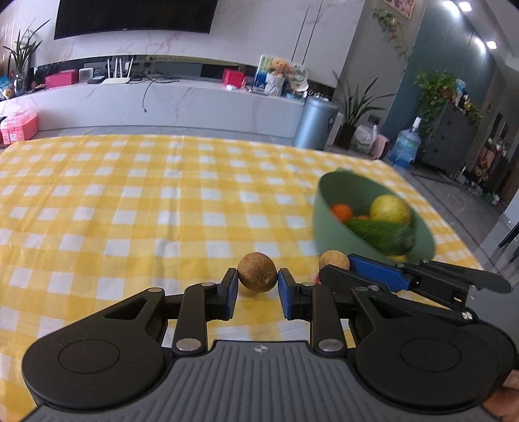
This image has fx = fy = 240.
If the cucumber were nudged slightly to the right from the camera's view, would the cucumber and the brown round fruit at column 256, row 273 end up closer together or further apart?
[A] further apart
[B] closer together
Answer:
[A]
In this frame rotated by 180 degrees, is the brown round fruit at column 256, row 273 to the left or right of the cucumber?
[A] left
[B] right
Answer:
[B]
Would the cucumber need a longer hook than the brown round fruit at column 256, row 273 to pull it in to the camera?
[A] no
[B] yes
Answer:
[B]
